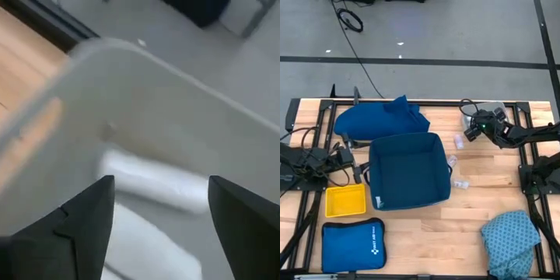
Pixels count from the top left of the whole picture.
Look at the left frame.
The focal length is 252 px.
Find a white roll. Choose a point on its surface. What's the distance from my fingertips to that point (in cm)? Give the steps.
Where the fingertips would meet: pixel (166, 184), depth ~ 10.9 cm
White roll: pixel (152, 183), depth ~ 17.8 cm
Forward = object depth - fingertip depth = 17.8 - 10.9 = 6.9 cm
Right of the fingertips ~ -0.4 cm
Down from the fingertips ~ 1.1 cm
Straight-line distance = sqrt(forward**2 + right**2 + down**2) = sqrt(6.9**2 + (-0.4)**2 + 1.1**2) = 7.0 cm
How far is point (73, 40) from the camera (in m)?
0.216
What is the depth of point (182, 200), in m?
0.179
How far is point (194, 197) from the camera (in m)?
0.181
